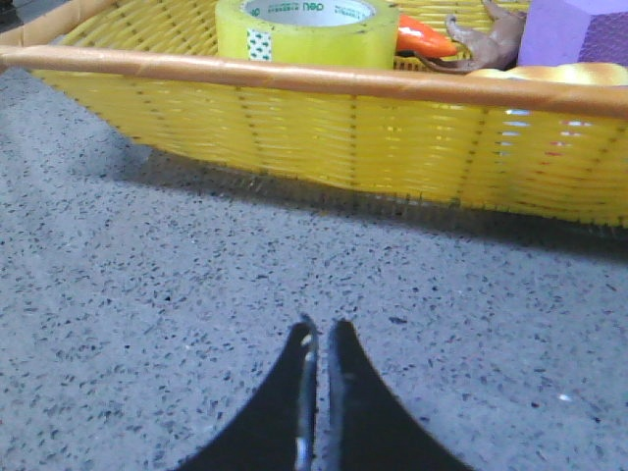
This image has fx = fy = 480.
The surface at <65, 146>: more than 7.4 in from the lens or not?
Yes.
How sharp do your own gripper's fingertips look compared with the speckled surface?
Blurrier than the surface
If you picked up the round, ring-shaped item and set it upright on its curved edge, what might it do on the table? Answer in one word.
Roll
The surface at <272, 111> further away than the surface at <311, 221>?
No.
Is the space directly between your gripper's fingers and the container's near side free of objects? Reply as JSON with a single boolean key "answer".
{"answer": true}
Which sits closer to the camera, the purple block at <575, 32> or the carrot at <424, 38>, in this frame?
The purple block.
